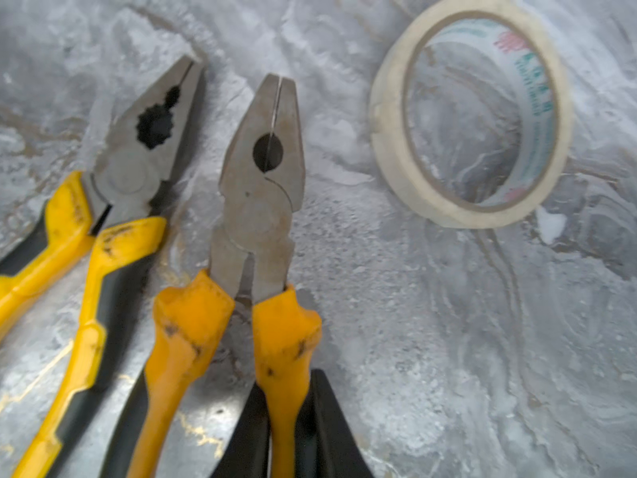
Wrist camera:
**distance camera the tape roll at x=470, y=115**
145 millimetres

**distance camera the yellow-handled pliers at x=131, y=165**
84 millimetres

**distance camera pixel x=249, y=446**
62 millimetres

**distance camera pixel x=548, y=144**
146 millimetres

